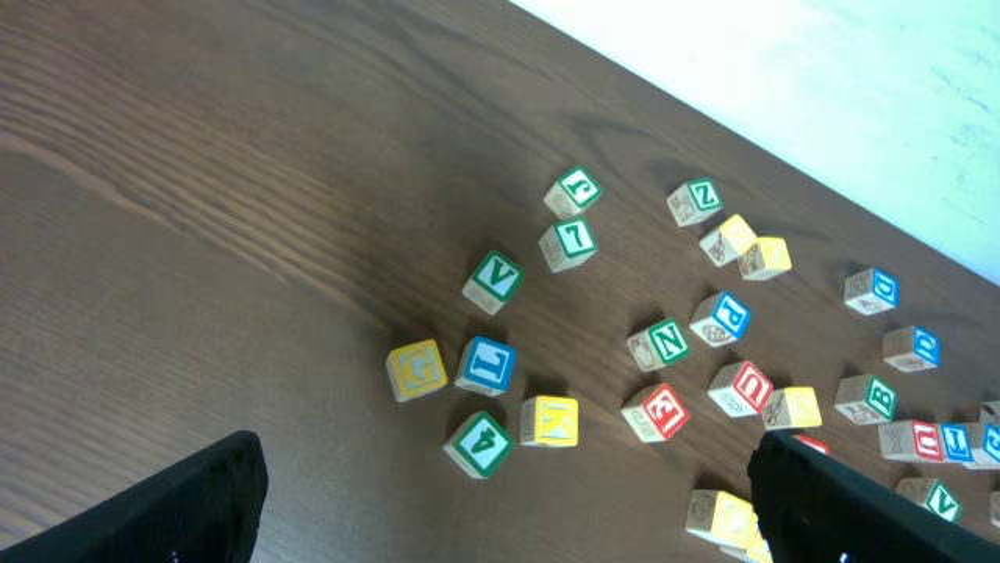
Operator: Camera distance of the butterfly block at 653,413? A rough figure will do.
Robot: Around 357mm
Operator: I'm wondering whether the butterfly block at 653,413 is less wide than 20mm. Return a boolean.
Robot: False
